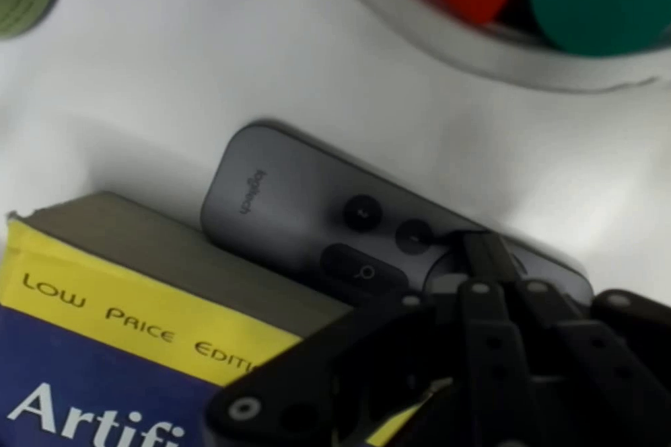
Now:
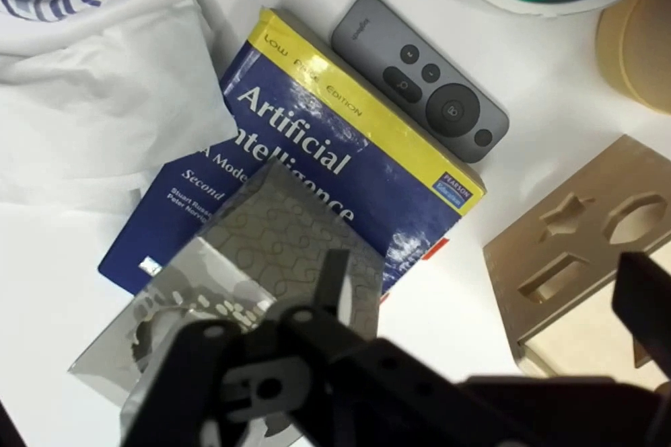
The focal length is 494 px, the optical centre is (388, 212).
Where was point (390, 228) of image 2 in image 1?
out of view
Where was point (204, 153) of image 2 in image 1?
out of view
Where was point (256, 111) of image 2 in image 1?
[57, 432]
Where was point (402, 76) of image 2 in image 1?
[360, 257]
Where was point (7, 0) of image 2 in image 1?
out of view
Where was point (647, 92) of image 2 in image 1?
out of view
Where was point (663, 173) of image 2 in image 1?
out of view
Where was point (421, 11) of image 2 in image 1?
[364, 127]
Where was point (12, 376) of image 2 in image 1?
out of view
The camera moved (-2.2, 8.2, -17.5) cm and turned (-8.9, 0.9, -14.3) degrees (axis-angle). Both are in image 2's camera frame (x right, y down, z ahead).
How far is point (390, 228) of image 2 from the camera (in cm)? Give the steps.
Match in image 1: out of view, so can't triangulate
Depth by eye ≈ 35.2 cm
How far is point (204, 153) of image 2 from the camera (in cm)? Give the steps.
Match in image 1: out of view, so can't triangulate
Depth by eye ≈ 33.7 cm
